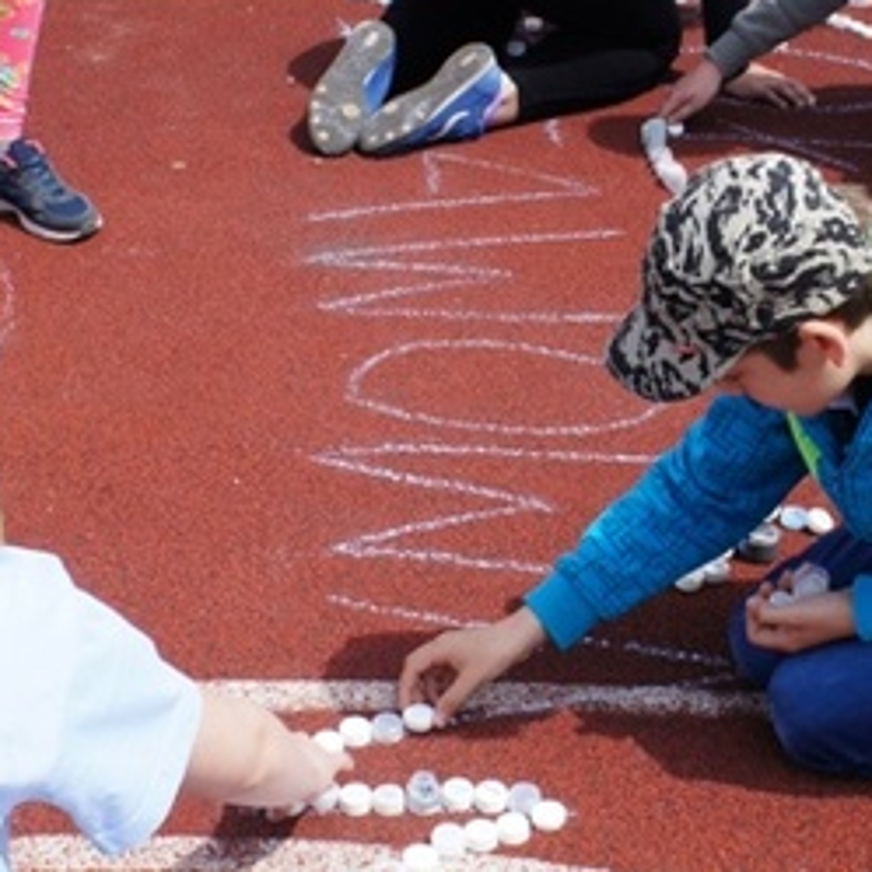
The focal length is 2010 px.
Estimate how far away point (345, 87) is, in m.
4.582
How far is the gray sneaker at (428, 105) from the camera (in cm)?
453.9
